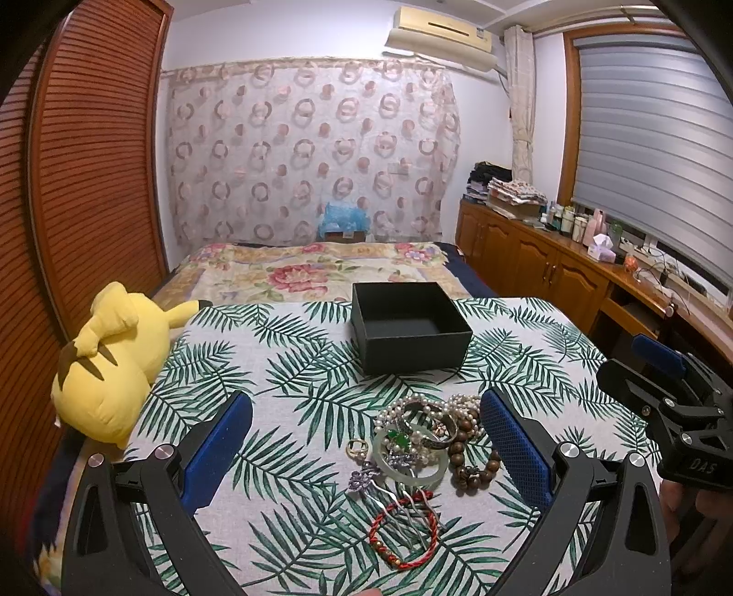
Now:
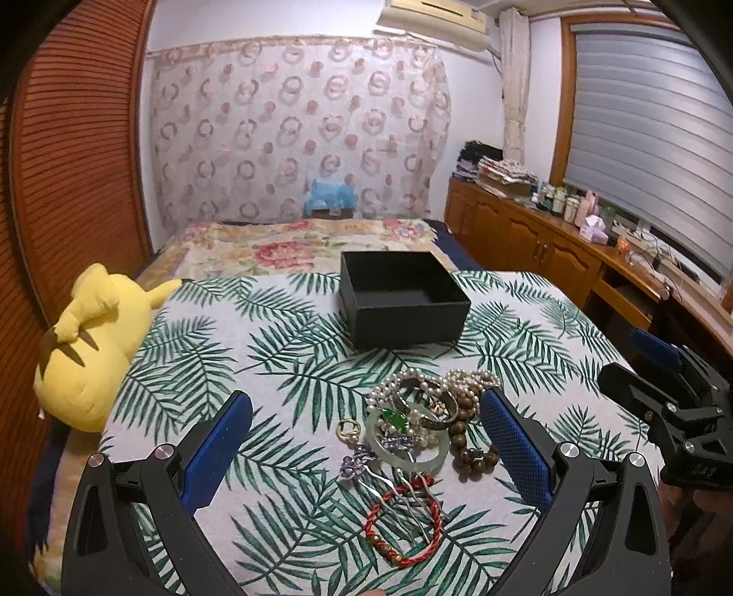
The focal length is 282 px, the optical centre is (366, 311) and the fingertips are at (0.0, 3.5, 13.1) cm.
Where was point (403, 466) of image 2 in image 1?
[405, 481]
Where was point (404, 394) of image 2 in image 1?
[408, 417]
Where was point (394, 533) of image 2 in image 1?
[395, 540]
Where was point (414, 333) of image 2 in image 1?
[420, 359]
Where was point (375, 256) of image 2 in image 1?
[384, 287]
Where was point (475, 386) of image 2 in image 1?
[474, 410]
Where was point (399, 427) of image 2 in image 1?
[403, 447]
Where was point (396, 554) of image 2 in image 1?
[396, 558]
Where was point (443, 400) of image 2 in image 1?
[444, 422]
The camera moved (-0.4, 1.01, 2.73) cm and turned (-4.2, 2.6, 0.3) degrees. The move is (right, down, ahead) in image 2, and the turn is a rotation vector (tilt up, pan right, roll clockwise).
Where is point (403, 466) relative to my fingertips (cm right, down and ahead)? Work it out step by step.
In image 1: (405, 481)
Lens distortion: too large to triangulate
Depth by eye ≈ 18.0 cm
Right of the camera ≈ 2.7 cm
Down from the camera ≈ 11.1 cm
From the fingertips = (right, down, depth) - fingertips = (2.7, 11.1, 18.0) - (0.0, 3.5, 13.1) = (2.7, 7.6, 4.9) cm
Between the fingers? no
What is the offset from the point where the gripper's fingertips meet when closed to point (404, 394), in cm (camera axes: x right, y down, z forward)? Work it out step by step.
In image 1: (408, 417)
Lens distortion: small
Without the rotation = (408, 417) rotated by (4.2, -2.6, -0.3) degrees = (395, 393)
Shift in x = 395 - 404 = -9 px, too small to triangulate
Depth by eye ≈ 26.0 cm
Right of the camera ≈ 3.6 cm
Down from the camera ≈ 7.9 cm
From the fingertips = (right, down, depth) - fingertips = (3.6, 7.9, 26.0) - (0.0, 3.5, 13.1) = (3.6, 4.4, 12.9) cm
Between the fingers? no
